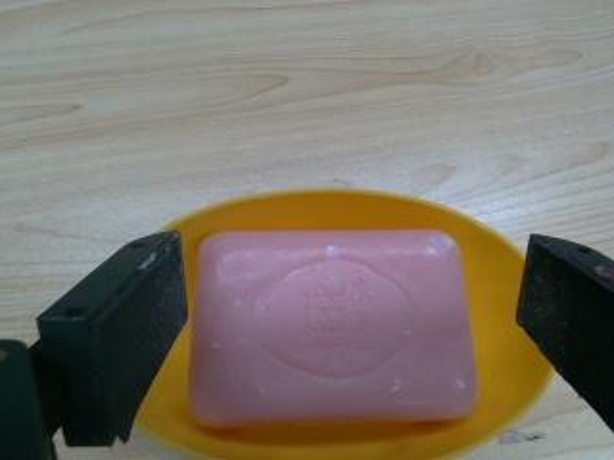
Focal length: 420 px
Judging by eye, the pink soap bar is 0.109 meters from the camera.
The round yellow dish appears at a camera distance of 0.127 meters.
The maximum extent of the pink soap bar is roughly 0.074 meters.
For the pink soap bar, the width is 0.050 meters.
